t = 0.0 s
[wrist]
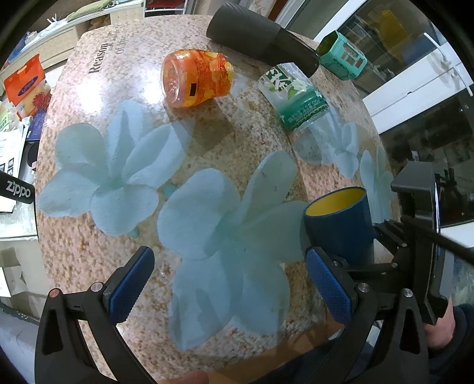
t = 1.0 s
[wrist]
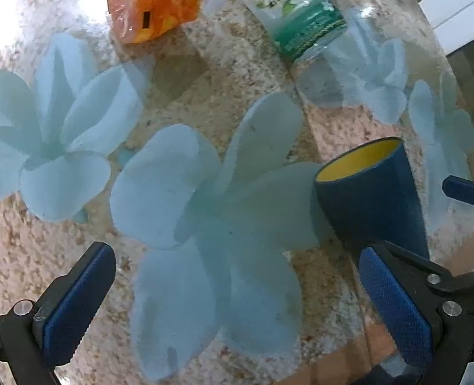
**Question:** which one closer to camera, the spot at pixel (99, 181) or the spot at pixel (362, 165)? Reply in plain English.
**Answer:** Looks like the spot at pixel (99, 181).

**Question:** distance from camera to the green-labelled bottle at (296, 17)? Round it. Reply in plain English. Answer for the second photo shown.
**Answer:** Estimated at 19 cm.

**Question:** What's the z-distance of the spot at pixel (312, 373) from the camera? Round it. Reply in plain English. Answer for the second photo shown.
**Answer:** 23 cm or so.

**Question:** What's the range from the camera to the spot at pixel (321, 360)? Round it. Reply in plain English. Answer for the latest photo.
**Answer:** The spot at pixel (321, 360) sits about 23 cm away.

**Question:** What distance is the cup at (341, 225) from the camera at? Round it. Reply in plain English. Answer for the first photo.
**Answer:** 15 cm or so.

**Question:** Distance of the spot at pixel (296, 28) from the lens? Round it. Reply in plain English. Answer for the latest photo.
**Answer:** 20 cm, roughly.

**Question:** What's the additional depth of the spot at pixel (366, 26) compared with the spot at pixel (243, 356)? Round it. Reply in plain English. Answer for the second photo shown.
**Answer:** Approximately 8 cm.

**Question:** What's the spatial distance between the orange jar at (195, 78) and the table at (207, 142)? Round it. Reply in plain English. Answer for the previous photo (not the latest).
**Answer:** The distance is about 7 cm.

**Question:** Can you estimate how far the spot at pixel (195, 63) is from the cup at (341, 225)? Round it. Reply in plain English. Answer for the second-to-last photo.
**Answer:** I get 20 cm.

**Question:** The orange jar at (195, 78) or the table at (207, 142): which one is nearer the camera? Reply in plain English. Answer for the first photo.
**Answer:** The orange jar, it seems.

